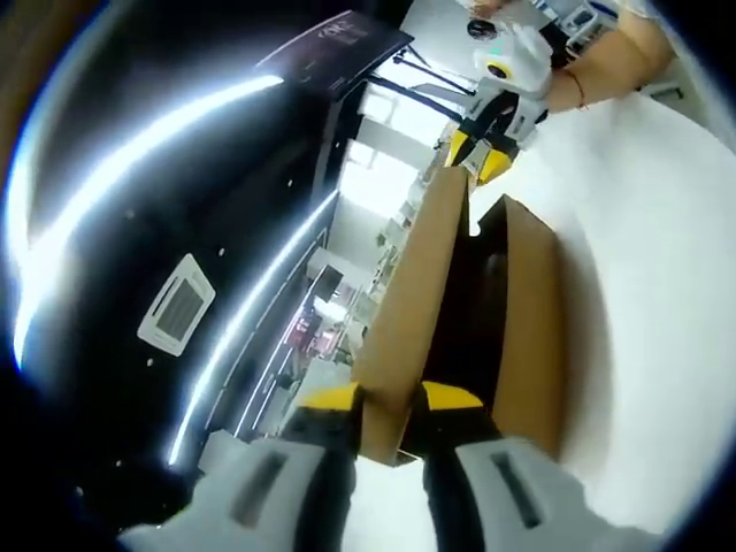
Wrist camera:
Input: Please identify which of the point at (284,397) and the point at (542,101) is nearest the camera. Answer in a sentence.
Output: The closer one is the point at (542,101).
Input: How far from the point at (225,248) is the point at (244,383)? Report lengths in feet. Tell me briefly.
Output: About 11 feet, straight-line.
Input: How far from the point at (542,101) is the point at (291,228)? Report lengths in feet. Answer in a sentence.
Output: The distance is about 14 feet.
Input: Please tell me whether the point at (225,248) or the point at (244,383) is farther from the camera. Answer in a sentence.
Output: The point at (244,383) is further away.
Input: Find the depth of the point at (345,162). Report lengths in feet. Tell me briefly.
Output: Estimated at 16 feet.
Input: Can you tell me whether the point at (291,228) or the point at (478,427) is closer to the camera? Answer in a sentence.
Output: The point at (478,427) sits closer.
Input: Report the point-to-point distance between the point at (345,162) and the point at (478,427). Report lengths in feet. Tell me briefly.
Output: Around 18 feet.
